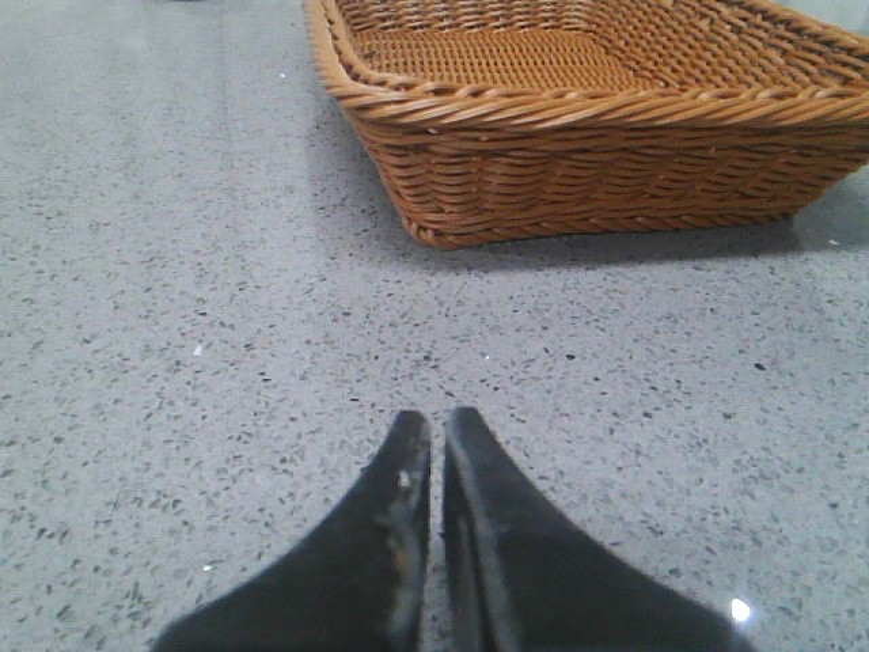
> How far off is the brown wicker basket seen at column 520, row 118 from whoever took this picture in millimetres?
About 201 mm
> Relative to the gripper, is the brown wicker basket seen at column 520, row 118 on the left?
No
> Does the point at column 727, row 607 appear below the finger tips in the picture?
Yes
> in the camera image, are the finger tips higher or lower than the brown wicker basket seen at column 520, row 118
Lower
